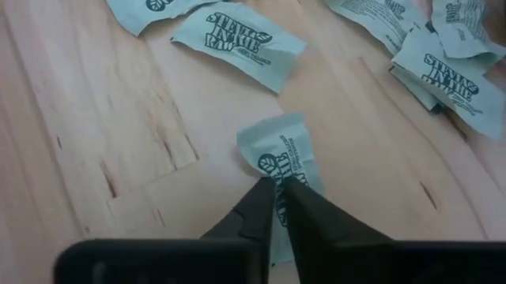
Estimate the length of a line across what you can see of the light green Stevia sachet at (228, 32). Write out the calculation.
True size ≈ 5.5 cm
Edges: (191, 14), (294, 65)
Size in the image = sqrt((294 - 191)^2 + (65 - 14)^2) = 115 px
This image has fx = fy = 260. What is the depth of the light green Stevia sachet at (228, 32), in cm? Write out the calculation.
Distance from the camera = focal length * true size / size in the image = 260 * 5.5 / 115 = 12.4 cm
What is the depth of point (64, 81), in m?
0.114
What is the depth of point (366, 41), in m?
0.137
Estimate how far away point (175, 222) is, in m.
0.105
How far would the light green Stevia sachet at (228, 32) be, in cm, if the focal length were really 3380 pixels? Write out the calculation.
Distance from the camera = focal length * true size / size in the image = 3380 * 5.5 / 115 = 161.7 cm
